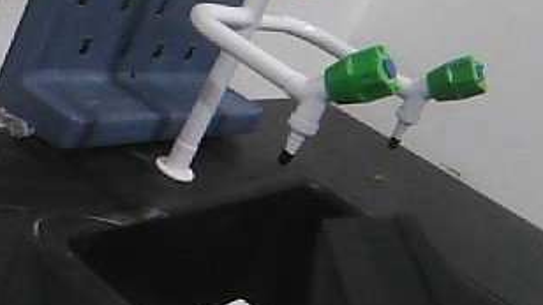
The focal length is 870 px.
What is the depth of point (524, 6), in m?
1.375
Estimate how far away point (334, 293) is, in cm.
10.5
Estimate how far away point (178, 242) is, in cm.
82.4
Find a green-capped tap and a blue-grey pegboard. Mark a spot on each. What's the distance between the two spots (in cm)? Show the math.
Green-capped tap: pixel (362, 78), depth ~ 67.1 cm
Blue-grey pegboard: pixel (108, 64), depth ~ 95.5 cm
Gap in the image plane ~ 21.5 cm
Depth gap = 95.5 - 67.1 = 28.4 cm
Straight-line distance = sqrt(gap in the image plane**2 + depth gap**2) = sqrt(21.5**2 + 28.4**2) = 35.6 cm
